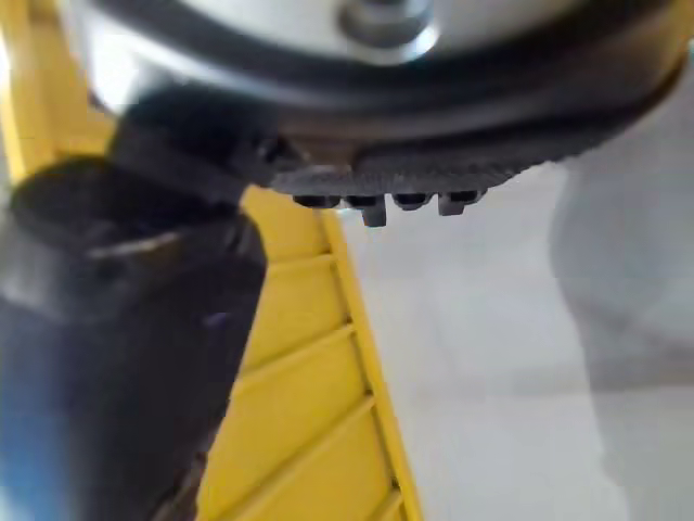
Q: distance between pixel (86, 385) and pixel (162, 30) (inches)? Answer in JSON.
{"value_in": 1.9}
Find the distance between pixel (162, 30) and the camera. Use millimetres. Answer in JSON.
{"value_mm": 47}
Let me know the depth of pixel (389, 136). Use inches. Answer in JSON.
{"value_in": 2.2}
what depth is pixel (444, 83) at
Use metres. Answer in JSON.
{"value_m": 0.051}
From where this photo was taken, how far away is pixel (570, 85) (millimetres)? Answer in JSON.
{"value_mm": 50}
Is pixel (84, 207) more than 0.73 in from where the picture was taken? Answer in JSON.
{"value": true}
